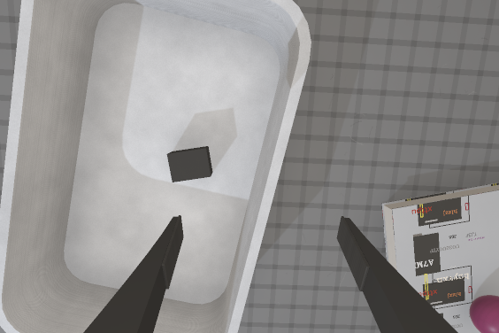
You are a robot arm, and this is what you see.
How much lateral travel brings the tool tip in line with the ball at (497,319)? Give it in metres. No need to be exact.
0.21m to the right, approximately.
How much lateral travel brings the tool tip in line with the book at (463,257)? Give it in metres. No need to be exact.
0.20m to the right, approximately.
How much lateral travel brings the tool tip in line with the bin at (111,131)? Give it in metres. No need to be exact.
0.13m to the left, approximately.
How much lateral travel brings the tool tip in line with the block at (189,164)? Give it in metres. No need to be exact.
0.06m to the left, approximately.
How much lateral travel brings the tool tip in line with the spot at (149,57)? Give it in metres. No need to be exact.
0.09m to the left, approximately.
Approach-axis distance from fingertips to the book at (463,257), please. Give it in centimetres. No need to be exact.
7cm forward.
